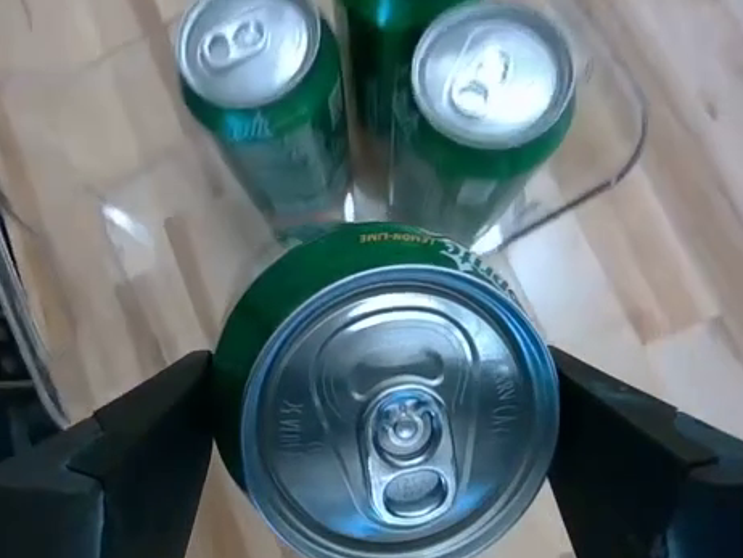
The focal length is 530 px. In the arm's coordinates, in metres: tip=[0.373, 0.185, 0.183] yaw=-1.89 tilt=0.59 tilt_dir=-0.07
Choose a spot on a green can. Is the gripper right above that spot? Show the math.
Green can: at (386, 404)
Going straight down, the gripper lands at: (359, 373)
Error right in the image ≈ 0.006 m
Error up in the image ≈ -0.006 m
Image right, in the arm's axes = (cos(yaw), sin(yaw)) = (cos(-1.89), sin(-1.89)) = (-0.314, -0.949)
Image up, in the arm's axes = (-sin(yaw), cos(yaw)) = (0.949, -0.314)
Move = error right × image right + error up × image up = 0.006 × (-0.314, -0.949) + (-0.006) × (0.949, -0.314) = (-0.008, -0.004) m
Goal = tip + move = (0.373, 0.185) + (-0.008, -0.004) = (0.365, 0.181) m
Distance to move = √((-0.008)² + (-0.004)²) = 0.009 m
Lined up (within 0.02 m)? 0.009 < 0.02, so yes
